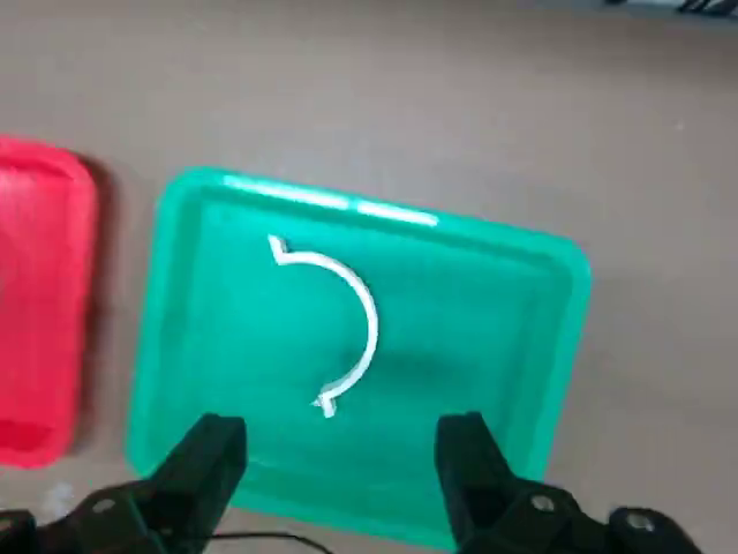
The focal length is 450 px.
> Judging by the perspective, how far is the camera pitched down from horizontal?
~83 degrees
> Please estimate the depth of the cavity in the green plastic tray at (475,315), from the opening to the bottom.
~0.025 meters
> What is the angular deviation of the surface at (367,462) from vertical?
~90 degrees
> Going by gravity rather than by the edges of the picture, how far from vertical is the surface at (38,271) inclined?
~89 degrees
